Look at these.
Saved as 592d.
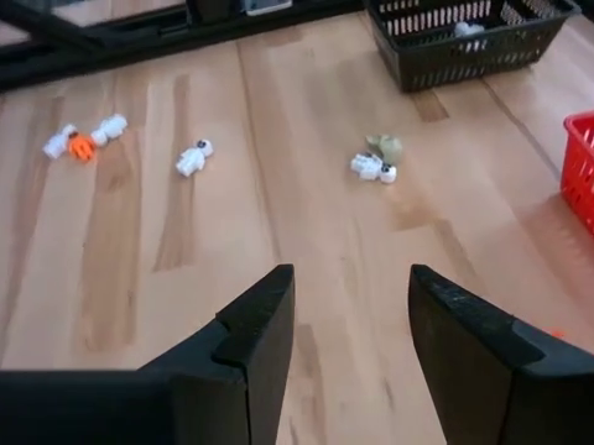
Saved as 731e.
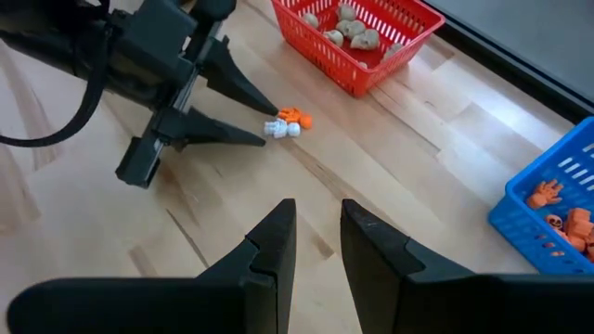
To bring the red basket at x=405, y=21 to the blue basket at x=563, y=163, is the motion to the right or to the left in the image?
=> right
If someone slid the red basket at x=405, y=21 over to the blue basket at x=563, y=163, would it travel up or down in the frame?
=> down
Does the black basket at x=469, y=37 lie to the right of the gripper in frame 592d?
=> yep
